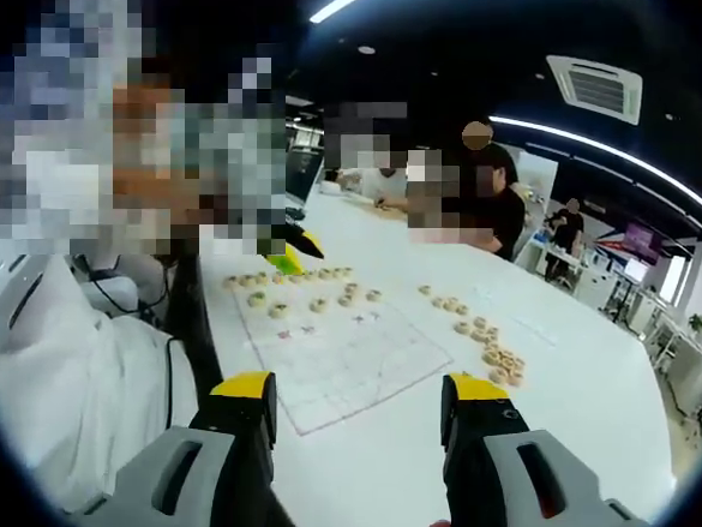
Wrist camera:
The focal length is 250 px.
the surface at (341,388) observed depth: 0.255 meters
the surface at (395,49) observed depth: 2.374 meters
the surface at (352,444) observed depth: 0.190 meters
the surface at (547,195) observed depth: 3.015 meters
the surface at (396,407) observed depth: 0.241 meters
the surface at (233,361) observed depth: 0.248 meters
